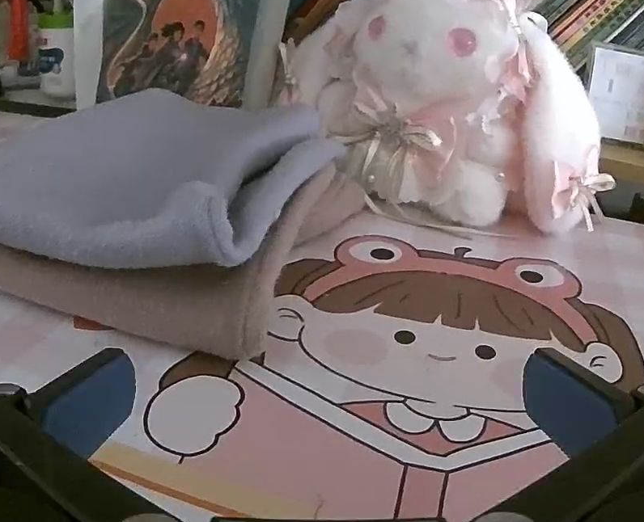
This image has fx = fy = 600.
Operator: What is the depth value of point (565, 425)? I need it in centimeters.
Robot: 10.8 cm
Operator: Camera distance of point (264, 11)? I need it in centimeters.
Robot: 43.7 cm
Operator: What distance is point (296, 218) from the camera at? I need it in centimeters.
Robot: 27.7 cm
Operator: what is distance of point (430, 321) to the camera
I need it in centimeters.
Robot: 28.9 cm
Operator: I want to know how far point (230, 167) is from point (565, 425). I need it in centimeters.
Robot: 21.7 cm
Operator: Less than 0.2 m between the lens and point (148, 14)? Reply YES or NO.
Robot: NO
